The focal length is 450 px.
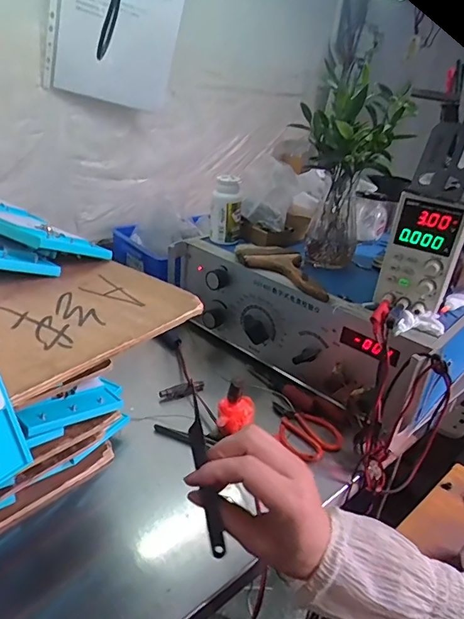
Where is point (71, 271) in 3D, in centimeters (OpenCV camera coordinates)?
(-14.8, -3.5, 41.4)

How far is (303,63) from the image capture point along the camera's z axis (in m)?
1.130

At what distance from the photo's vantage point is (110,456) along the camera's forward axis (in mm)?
522

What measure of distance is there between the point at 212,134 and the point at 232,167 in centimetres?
9.2

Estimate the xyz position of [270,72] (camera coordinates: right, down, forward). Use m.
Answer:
(0.098, -0.613, 1.159)

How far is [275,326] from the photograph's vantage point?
673 millimetres

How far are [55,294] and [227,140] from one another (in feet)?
2.756

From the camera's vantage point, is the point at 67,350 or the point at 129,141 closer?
the point at 67,350

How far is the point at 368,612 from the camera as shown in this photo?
0.326 m

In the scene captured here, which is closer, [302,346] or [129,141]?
[302,346]

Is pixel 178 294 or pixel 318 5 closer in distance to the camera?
pixel 178 294

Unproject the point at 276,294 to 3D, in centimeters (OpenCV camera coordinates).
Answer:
(6.5, -2.2, 65.4)

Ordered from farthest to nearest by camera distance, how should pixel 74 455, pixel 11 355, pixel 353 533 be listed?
pixel 74 455
pixel 353 533
pixel 11 355

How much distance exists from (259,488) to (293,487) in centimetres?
2.6

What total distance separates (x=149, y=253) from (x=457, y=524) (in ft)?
2.206

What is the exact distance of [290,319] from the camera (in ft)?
2.132

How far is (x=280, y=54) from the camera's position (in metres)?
1.167

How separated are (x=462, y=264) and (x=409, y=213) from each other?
0.568 ft

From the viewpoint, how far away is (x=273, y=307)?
667 millimetres

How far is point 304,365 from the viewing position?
0.654 meters

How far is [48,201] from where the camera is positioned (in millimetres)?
859

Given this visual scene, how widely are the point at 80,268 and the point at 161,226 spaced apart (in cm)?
47.1

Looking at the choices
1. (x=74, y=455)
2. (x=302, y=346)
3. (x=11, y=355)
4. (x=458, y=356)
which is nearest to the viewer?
(x=11, y=355)
